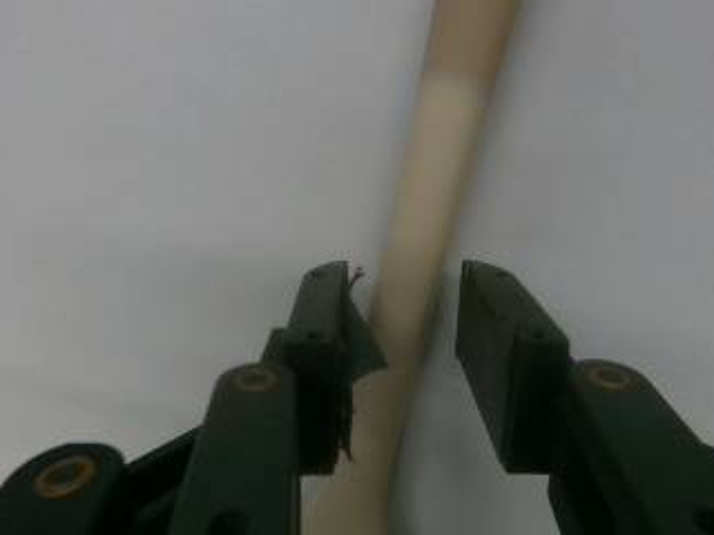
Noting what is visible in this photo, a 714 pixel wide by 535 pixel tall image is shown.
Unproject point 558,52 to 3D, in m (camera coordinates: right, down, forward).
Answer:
(0.047, -0.051, 0.113)

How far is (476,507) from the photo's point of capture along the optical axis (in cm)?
12.3

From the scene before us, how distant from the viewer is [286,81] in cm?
12.0

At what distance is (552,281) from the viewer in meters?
0.116

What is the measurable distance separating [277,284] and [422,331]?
4.4 centimetres

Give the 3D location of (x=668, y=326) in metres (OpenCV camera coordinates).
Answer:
(0.074, 0.014, 0.114)

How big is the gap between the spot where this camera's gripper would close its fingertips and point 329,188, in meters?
0.032

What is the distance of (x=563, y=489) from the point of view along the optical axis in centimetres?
6.9

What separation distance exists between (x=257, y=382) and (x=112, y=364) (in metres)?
0.080

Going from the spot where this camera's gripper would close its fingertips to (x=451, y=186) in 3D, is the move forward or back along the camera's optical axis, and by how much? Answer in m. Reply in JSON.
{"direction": "back", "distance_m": 0.023}

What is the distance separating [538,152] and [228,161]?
7.6 centimetres

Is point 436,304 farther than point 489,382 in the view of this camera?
Yes

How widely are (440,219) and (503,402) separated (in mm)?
35

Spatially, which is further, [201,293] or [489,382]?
[201,293]

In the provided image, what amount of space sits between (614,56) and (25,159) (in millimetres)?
152

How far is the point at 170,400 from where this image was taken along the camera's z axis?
128mm

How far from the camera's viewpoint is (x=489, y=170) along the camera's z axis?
0.383 ft

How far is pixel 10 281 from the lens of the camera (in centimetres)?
13.3

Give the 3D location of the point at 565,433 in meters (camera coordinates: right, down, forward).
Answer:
(0.030, 0.024, 0.069)

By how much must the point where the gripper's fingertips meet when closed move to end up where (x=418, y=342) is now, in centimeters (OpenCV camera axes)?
(0.2, 0.8, -1.7)

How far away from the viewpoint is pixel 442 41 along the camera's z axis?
104 millimetres

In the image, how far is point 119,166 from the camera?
0.127 meters

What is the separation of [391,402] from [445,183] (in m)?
0.044

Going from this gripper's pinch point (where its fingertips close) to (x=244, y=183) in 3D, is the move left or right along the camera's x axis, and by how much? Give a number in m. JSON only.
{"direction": "left", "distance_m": 0.038}

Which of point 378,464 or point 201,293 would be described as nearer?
point 378,464
